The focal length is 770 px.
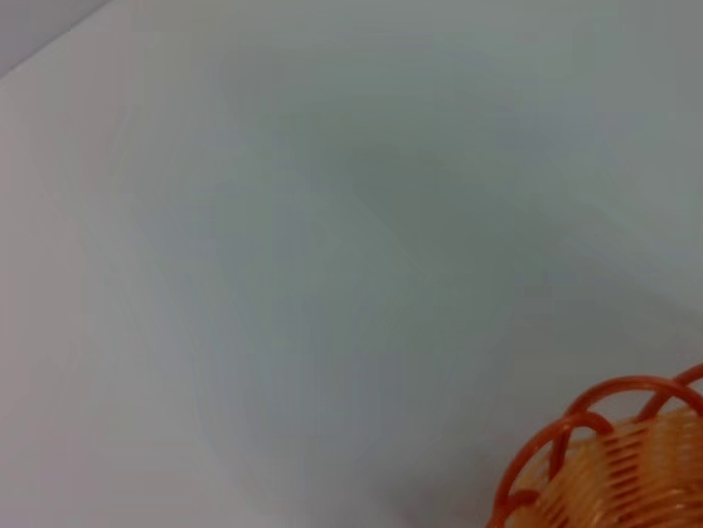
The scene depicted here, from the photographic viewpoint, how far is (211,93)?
0.985 feet

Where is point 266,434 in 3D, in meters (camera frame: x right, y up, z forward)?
(-0.026, -0.052, 0.235)

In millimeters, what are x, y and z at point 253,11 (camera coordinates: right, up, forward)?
(-41, 105, 321)

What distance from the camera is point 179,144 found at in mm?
288

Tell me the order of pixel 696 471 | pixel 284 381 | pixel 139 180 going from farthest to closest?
1. pixel 139 180
2. pixel 284 381
3. pixel 696 471

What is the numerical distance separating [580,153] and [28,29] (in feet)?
0.716

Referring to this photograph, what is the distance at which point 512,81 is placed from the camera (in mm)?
302

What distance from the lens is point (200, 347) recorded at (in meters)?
0.249

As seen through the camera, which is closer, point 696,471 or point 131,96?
point 696,471

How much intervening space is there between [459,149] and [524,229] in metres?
0.041

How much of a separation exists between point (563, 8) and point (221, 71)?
0.144 metres

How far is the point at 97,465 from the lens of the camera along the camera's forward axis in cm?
23.1

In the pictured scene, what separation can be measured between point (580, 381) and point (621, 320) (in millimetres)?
27

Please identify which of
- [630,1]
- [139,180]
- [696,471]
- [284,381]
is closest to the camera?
[696,471]

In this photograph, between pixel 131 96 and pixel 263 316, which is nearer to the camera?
pixel 263 316

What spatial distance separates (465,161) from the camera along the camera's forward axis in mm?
284

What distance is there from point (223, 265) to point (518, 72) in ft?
0.458

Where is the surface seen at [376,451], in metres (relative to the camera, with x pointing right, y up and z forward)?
(0.007, -0.057, 0.232)

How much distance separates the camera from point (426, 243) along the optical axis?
0.267m

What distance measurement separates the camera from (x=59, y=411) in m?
0.239

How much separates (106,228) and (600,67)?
19.8cm

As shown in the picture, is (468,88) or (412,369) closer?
(412,369)

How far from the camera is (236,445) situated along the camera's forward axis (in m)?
0.233
